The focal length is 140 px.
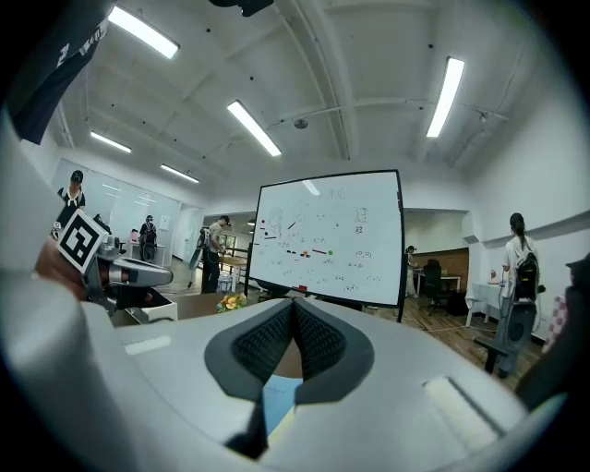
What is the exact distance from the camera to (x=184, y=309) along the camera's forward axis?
1.769 ft

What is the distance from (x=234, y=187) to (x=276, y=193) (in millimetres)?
3912

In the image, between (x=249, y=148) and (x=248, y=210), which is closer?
(x=249, y=148)

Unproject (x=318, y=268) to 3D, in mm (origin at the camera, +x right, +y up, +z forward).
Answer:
(161, -226, 955)

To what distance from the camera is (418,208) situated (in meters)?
2.171

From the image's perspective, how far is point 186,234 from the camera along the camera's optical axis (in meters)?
5.230

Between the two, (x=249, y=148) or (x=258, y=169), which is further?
(x=258, y=169)

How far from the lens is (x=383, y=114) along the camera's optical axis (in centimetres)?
166.4

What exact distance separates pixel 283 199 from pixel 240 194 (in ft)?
11.803

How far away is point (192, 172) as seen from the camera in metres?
4.320

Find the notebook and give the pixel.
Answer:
(275,399)

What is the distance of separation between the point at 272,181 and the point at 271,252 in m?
3.085

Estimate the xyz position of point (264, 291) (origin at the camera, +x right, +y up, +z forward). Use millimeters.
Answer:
(-747, -1363, 3267)

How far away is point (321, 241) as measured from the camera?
0.974 meters

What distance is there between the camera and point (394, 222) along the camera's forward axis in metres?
0.768

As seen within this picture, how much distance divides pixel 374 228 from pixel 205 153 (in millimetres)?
4932

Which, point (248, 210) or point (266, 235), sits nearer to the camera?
point (266, 235)

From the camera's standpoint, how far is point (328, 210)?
98.5 cm
